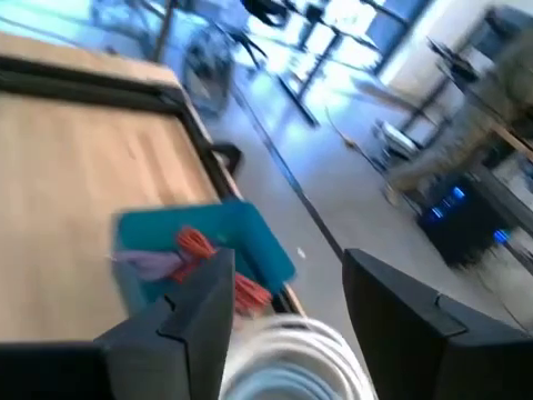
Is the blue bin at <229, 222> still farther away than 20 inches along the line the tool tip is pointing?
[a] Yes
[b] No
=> [b] No
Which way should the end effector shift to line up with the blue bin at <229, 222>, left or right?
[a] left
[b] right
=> [a] left
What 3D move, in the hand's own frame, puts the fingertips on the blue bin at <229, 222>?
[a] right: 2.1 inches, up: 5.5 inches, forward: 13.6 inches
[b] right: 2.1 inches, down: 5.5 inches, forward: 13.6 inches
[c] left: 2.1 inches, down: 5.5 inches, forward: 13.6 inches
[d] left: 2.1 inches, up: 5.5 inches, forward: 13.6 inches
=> [c] left: 2.1 inches, down: 5.5 inches, forward: 13.6 inches
